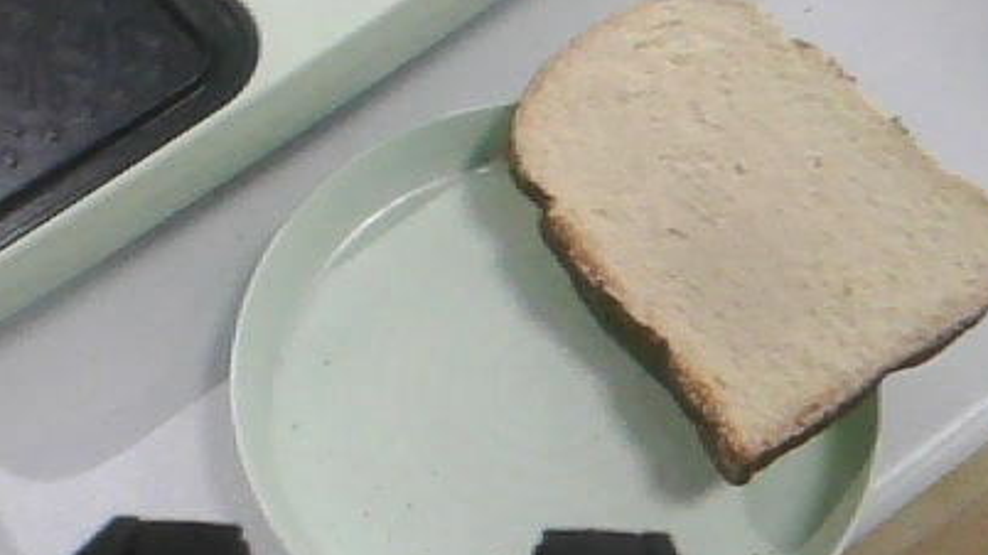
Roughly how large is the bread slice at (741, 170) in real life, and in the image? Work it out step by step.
Physical size ≈ 13.4 cm
Edges: (624, 16), (893, 370)
Size in pixels = √((893 - 624)² + (370 - 16)²) = 445 px
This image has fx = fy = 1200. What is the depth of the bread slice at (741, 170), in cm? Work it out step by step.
Depth = focal length · physical size / size in pixels = 1200 · 13.4 / 445 = 36.1 cm
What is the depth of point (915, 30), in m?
0.415
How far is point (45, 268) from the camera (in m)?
0.349
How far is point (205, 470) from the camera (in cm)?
36.3
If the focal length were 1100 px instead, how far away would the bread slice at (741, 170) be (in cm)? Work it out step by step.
Depth = focal length · physical size / size in pixels = 1100 · 13.4 / 445 = 33.1 cm
